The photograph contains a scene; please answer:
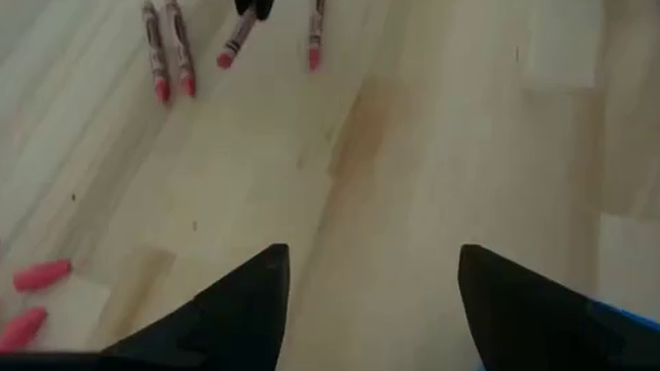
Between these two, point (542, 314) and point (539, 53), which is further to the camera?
point (539, 53)

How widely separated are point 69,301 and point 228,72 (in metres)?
0.161

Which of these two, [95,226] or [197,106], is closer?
[95,226]

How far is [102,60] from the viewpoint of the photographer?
1.003ft

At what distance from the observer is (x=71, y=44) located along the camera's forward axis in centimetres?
31.7

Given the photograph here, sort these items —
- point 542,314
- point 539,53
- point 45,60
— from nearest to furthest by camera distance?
point 542,314
point 539,53
point 45,60

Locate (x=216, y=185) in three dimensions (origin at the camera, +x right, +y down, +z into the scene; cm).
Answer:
(-6.4, 0.0, 25.1)

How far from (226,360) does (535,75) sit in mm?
259

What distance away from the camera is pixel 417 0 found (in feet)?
0.983

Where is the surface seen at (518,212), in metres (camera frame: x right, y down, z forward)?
(0.097, 0.014, 0.224)

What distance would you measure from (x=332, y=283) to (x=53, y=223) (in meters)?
0.163

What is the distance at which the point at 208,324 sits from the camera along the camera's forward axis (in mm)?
66

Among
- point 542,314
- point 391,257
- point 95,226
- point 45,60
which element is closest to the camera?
point 542,314

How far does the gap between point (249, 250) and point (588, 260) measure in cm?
17.0

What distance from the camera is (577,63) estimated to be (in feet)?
0.859

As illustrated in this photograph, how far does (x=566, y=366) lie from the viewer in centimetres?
6.5

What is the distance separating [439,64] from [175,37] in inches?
6.98

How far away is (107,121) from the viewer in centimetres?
28.1

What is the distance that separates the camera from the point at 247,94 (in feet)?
0.913

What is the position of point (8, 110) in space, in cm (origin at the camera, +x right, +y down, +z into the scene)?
(-21.2, -4.9, 29.4)

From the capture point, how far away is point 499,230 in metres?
0.221

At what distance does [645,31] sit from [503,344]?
0.276 m

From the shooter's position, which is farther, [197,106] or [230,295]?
[197,106]
